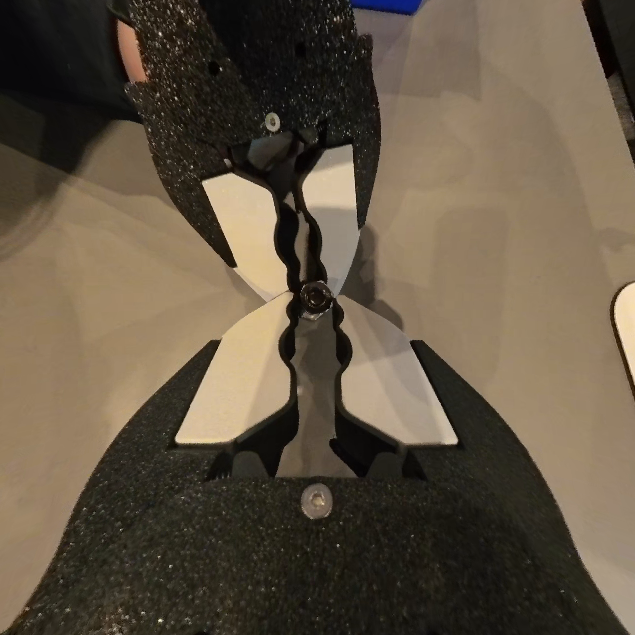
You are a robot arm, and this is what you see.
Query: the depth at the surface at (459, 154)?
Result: 0.210 metres
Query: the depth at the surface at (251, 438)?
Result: 0.063 metres
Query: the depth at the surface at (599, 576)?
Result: 0.176 metres
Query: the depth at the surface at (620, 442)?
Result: 0.191 metres
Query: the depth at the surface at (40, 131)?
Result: 0.178 metres
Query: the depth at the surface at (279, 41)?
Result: 0.089 metres
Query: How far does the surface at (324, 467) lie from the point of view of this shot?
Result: 0.168 metres
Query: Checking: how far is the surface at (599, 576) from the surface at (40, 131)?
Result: 0.474 metres
